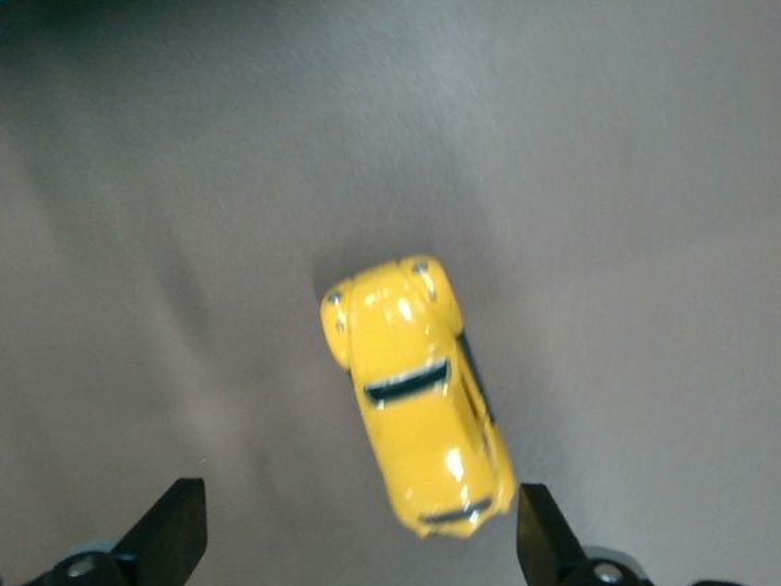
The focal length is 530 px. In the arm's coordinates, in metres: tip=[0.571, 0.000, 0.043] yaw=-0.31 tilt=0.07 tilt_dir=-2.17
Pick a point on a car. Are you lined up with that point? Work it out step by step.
Car: at (417, 396)
Spot straight below the gripper: (372, 449)
Gap right in the picture: about 0.018 m
Gap up in the picture: about 0.032 m
Picture right, in the arm's axes = (cos(yaw), sin(yaw)) = (cos(-0.31), sin(-0.31)) = (0.952, -0.305)
Picture up, in the arm's axes = (-sin(yaw), cos(yaw)) = (0.305, 0.952)
Move = gap right * picture right + gap up * picture up = 0.018 * (0.952, -0.305) + 0.032 * (0.305, 0.952) = (0.027, 0.025) m
New position = tip + move = (0.571, 0.000) + (0.027, 0.025) = (0.598, 0.025) m
Length of the move = sqrt(0.027^2 + 0.025^2) = 0.037 m
Lined up (within 0.02 m)? 0.037 >= 0.02, so no
